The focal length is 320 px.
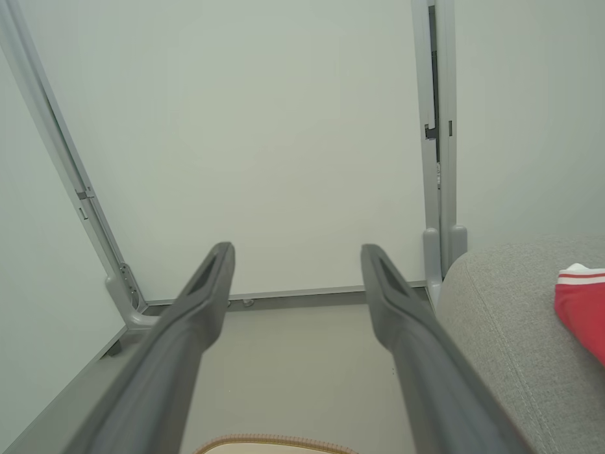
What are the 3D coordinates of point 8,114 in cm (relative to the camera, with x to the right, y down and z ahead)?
(-70.3, -27.0, 69.9)

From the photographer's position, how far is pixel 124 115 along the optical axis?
0.86 m

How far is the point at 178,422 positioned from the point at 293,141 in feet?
2.63

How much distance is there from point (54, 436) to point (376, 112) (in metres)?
1.14

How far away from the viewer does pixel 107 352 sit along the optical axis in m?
0.98

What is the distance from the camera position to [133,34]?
769mm

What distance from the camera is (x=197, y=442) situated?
668 mm

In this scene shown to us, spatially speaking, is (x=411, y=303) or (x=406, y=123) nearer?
(x=411, y=303)

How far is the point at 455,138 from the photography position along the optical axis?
763 mm

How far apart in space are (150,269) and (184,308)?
1.09 m

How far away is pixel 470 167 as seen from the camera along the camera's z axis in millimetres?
784

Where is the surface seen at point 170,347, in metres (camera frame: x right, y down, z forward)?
(-0.031, 0.028, 0.072)

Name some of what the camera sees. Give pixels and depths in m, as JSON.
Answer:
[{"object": "seat", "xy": [493, 318], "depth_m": 0.390}]

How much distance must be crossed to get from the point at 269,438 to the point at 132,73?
35.32 inches

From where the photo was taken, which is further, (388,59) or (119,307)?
(119,307)

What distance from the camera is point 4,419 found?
0.61 meters

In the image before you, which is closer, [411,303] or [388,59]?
[411,303]

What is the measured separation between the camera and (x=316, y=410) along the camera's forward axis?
0.69 m
